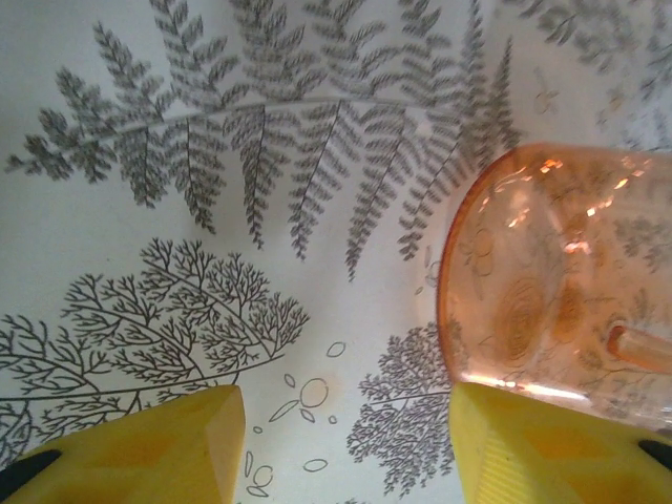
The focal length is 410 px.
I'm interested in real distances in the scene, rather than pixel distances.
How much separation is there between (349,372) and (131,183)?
0.260 ft

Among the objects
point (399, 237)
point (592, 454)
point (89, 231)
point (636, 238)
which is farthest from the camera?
point (636, 238)

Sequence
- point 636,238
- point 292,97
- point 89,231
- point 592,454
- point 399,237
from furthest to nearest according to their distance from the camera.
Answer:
point 636,238 > point 399,237 > point 292,97 > point 89,231 > point 592,454

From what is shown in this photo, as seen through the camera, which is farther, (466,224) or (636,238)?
(636,238)

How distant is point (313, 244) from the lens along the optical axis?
114 millimetres

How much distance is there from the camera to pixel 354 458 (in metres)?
0.129

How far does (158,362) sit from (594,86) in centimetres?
21.2

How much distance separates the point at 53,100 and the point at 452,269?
0.400 feet

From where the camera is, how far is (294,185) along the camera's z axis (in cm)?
10.9

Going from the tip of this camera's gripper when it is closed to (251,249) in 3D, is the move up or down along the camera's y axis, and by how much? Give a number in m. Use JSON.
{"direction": "up", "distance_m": 0.035}

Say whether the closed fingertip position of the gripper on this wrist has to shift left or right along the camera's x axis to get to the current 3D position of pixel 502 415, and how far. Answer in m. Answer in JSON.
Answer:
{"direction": "right", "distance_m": 0.027}

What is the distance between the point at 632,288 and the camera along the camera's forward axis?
229 mm

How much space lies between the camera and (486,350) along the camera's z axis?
0.526 feet

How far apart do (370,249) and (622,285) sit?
0.176m

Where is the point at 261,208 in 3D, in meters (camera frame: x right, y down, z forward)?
(-0.020, -0.011, 0.105)

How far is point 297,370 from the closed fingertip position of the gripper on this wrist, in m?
0.025

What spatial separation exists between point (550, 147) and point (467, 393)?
13.2 centimetres

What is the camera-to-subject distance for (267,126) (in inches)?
4.08

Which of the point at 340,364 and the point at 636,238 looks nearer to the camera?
the point at 340,364

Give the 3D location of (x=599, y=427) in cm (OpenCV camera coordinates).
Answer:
(4.3, 2.9, 6.8)

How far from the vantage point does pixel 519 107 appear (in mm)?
158

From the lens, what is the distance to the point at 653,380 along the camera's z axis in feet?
0.829

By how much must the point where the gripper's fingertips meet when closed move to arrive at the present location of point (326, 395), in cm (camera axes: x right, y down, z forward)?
(-0.6, 0.8, 2.7)

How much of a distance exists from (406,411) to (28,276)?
4.51 inches

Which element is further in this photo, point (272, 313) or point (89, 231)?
point (272, 313)

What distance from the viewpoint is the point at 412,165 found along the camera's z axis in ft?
0.431

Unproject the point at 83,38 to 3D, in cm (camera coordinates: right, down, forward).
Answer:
(-5.1, -4.3, 8.1)
